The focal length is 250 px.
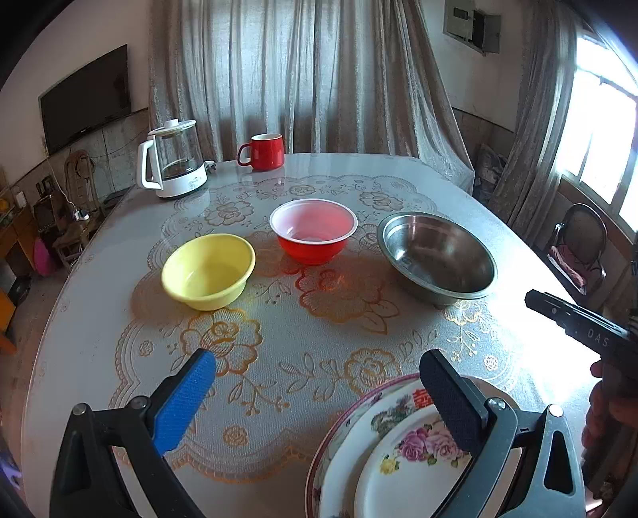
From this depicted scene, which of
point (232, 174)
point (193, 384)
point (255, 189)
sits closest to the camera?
point (193, 384)

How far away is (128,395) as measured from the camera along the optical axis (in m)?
0.176

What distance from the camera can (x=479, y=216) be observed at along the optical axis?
479mm

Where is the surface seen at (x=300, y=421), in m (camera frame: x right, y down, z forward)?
(-0.014, 0.124, 0.186)

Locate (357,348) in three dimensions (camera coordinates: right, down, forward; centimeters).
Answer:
(4.1, 7.1, 24.1)

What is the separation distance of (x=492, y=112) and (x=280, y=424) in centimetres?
306.0

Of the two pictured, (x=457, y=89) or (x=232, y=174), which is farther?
(x=457, y=89)

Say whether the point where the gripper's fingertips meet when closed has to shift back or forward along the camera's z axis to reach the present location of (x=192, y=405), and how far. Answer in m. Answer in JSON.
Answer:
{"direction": "back", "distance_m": 0.051}

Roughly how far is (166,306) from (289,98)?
5.432 feet

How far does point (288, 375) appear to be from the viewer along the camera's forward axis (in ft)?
0.711

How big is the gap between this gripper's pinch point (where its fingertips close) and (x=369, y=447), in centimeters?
9.3

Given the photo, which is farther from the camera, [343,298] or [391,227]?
[391,227]

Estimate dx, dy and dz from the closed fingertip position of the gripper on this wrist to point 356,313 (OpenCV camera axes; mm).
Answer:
(45, 5, 142)

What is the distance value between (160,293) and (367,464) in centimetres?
30.5

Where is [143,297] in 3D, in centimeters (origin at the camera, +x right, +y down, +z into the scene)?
(-23.5, 2.6, 27.1)

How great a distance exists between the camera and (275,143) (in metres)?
0.534

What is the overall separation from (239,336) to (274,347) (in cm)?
4.1

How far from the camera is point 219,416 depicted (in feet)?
0.596

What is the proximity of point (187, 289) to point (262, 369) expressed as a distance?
142 mm

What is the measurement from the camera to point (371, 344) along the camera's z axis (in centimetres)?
24.4

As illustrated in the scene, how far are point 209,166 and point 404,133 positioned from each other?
4.665 feet

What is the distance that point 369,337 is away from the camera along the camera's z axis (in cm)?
25.1

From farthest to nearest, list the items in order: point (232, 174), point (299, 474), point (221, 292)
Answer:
point (232, 174) > point (221, 292) > point (299, 474)

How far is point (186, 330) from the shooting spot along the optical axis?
24.3 centimetres

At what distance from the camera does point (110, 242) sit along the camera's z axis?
361 millimetres

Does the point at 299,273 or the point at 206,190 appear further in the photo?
the point at 206,190

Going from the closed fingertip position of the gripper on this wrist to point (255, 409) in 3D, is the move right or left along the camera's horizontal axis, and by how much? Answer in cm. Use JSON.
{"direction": "left", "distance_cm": 5.4}
